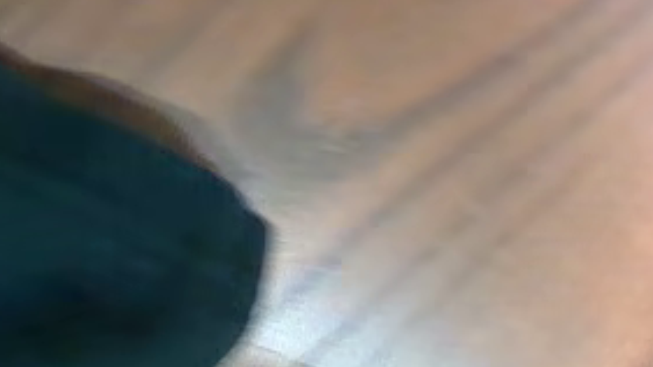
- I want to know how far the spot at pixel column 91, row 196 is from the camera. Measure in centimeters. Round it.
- 14 cm
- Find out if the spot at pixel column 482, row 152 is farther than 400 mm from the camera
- No
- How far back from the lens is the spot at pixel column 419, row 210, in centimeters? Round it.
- 21 cm
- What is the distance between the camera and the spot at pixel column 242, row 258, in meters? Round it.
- 0.16 m
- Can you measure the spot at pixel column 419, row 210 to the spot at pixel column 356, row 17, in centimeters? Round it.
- 6 cm
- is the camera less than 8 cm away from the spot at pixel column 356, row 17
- No
